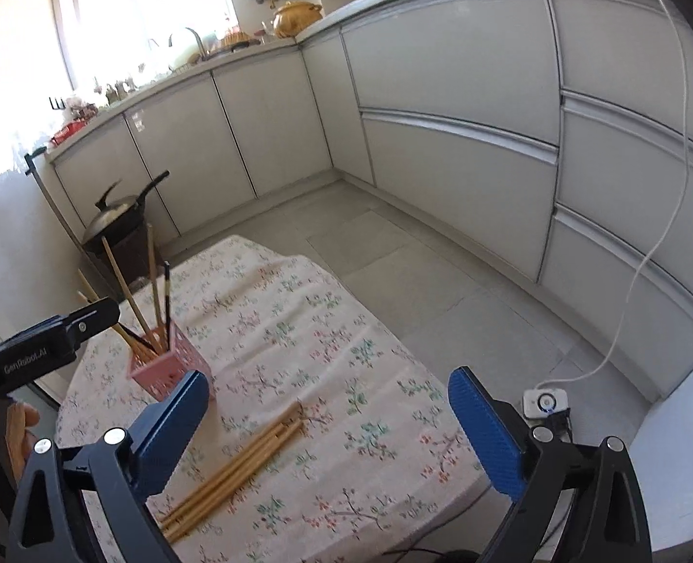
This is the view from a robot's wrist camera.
Input: Work out whether point (163, 89) or point (454, 121) is the more distant one.
Output: point (163, 89)
Input: Work out whether point (147, 151) or point (405, 448) is the more distant one.
Output: point (147, 151)
Input: Work out whether point (562, 349) or point (90, 350) is the more distant one.
Output: point (562, 349)
Input: What's the as-the-crow-flies distance from point (454, 121) to point (210, 271)?
Output: 64.9 cm
Input: Work out how far point (210, 271) is from the camera's viewpoint.
Output: 57.5 cm
